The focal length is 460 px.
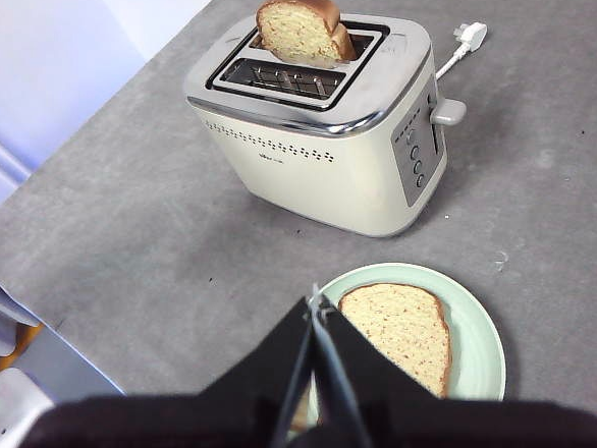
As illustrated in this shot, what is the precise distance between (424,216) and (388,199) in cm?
8.5

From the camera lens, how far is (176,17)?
136.0cm

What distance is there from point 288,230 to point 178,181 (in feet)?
0.741

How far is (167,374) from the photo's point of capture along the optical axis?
514mm

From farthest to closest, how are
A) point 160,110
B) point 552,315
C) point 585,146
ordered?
point 160,110
point 585,146
point 552,315

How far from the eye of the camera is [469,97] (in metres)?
0.600

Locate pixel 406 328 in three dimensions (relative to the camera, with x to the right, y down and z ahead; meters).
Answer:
(0.101, 0.097, 0.426)

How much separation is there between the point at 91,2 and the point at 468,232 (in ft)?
4.856

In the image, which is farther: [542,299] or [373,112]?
[542,299]

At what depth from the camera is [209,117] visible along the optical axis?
0.492 meters

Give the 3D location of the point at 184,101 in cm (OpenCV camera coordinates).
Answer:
(-20.4, -22.1, 83.4)

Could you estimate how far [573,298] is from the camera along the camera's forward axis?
412 mm

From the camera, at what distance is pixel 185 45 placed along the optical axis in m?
0.963

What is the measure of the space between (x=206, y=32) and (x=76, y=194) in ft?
1.443

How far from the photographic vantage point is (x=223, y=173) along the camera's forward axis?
2.232ft

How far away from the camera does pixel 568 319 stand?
40.4cm

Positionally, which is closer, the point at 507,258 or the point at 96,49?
the point at 507,258

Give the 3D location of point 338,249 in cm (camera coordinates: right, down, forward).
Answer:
(4.7, 3.0, 53.1)

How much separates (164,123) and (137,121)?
70 mm

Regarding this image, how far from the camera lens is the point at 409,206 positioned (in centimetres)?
47.6

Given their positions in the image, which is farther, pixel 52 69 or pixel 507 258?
pixel 52 69

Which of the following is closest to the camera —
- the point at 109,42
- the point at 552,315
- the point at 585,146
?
the point at 552,315

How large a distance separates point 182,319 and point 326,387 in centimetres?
47.4
